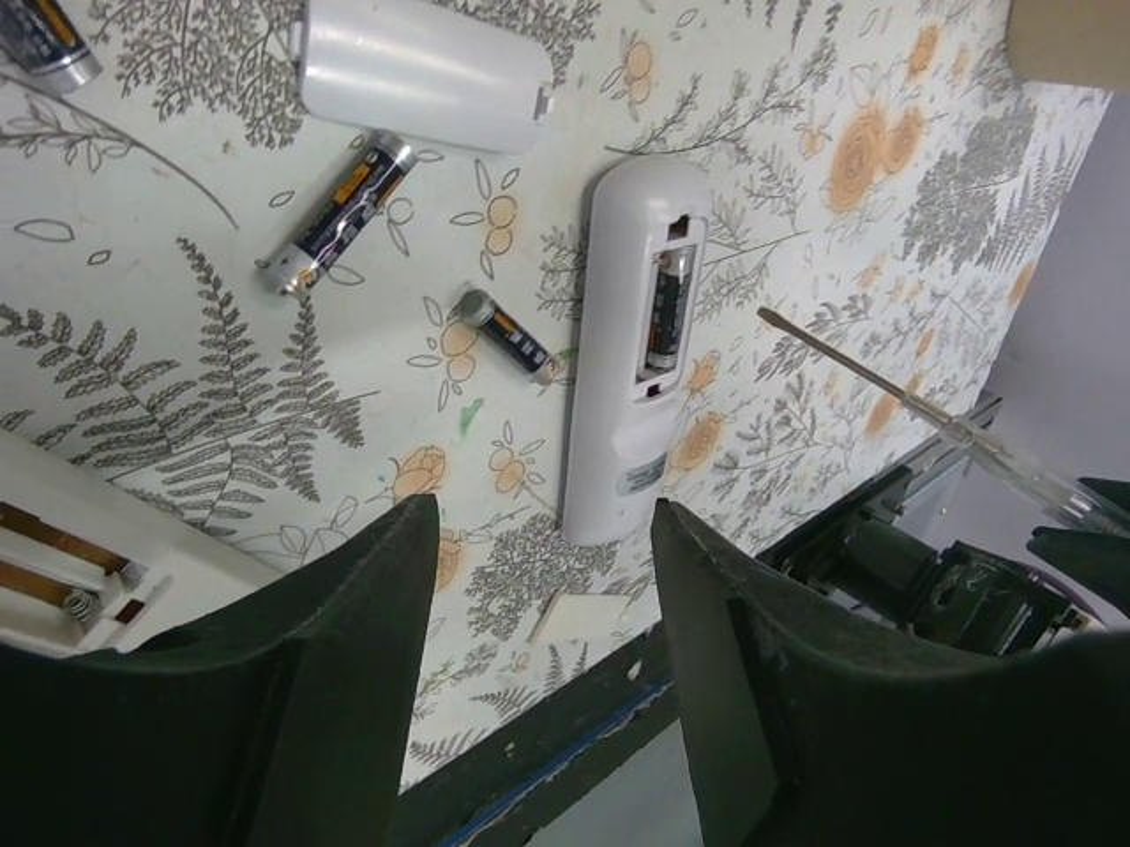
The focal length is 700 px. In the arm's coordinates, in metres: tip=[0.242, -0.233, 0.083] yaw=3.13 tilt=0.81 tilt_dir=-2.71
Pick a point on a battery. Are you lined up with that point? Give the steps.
Battery: pixel (295, 269)
Going straight down, the gripper lands at: (382, 401)
Error right in the picture ≈ -0.021 m
Error up in the picture ≈ 0.045 m
Picture right, in the arm's axes = (cos(yaw), sin(yaw)) = (cos(3.13), sin(3.13)) = (-1.000, 0.012)
Picture up, in the arm's axes = (-sin(yaw), cos(yaw)) = (-0.012, -1.000)
Move = error right × picture right + error up × picture up = -0.021 × (-1.000, 0.012) + 0.045 × (-0.012, -1.000) = (0.020, -0.045) m
Target = tip + move = (0.242, -0.233) + (0.020, -0.045) = (0.262, -0.278) m
Distance to move = √(0.020² + (-0.045)²) = 0.049 m
Lined up (within 0.02 m)? 0.049 ≥ 0.02, so no
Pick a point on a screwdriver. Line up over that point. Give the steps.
Screwdriver: pixel (1065, 502)
Going straight down, the gripper lands at: (382, 401)
Error right in the picture ≈ 0.140 m
Error up in the picture ≈ -0.029 m
Picture right, in the arm's axes = (cos(yaw), sin(yaw)) = (cos(3.13), sin(3.13)) = (-1.000, 0.012)
Picture up, in the arm's axes = (-sin(yaw), cos(yaw)) = (-0.012, -1.000)
Move = error right × picture right + error up × picture up = 0.140 × (-1.000, 0.012) + (-0.029) × (-0.012, -1.000) = (-0.140, 0.031) m
Target = tip + move = (0.242, -0.233) + (-0.140, 0.031) = (0.102, -0.202) m
Distance to move = √((-0.140)² + 0.031²) = 0.143 m
Lined up to begin with (within 0.02 m)? 0.143 ≥ 0.02, so no
